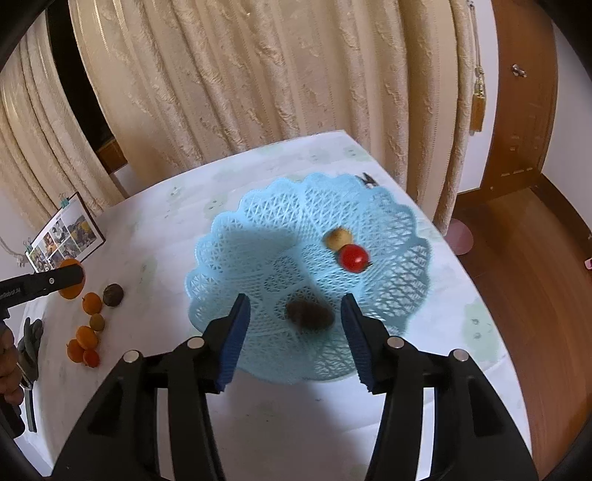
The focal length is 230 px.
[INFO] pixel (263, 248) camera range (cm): 25.8
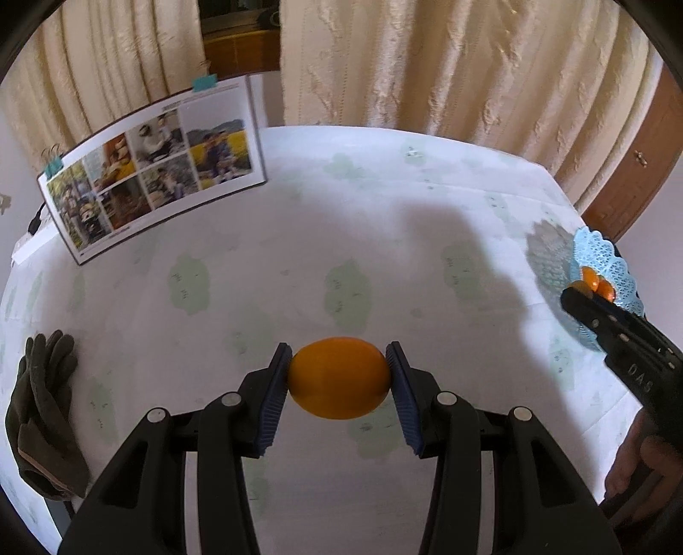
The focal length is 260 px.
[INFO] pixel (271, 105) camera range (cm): 53.4
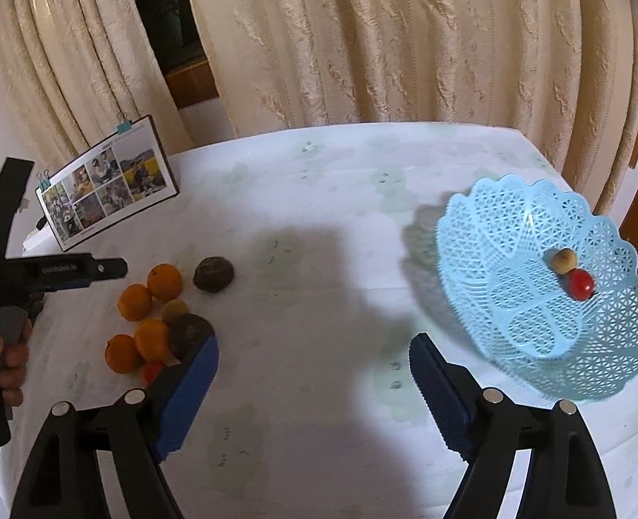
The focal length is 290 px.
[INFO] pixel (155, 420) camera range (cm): 6.1
